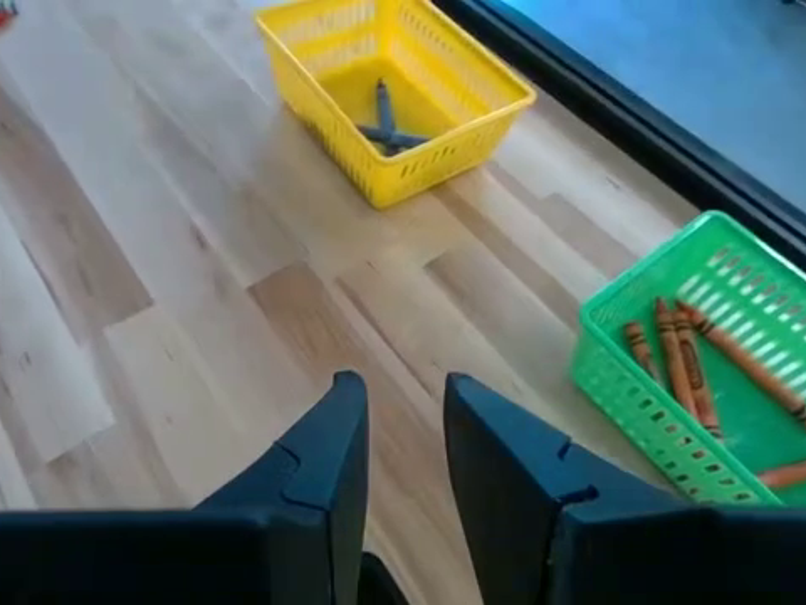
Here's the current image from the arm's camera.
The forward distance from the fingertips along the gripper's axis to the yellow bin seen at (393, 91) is 0.325 m.
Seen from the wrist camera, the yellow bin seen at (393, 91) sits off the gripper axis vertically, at 0.060 m up.
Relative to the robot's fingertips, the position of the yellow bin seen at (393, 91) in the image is higher.
